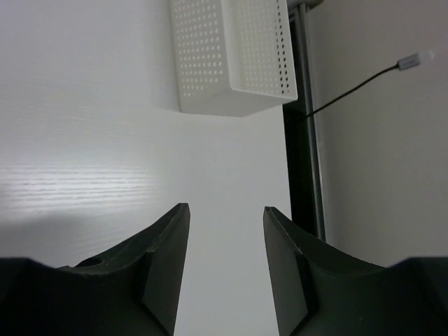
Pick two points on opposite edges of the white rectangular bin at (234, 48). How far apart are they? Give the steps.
Physical size ≈ 15.2 cm
Opposite edges: (176, 61), (291, 49)
Size in pixels = √((291 − 176)² + (61 − 49)²) = 116 px
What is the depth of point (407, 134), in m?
0.547
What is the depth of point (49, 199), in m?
0.258
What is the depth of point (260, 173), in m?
0.450
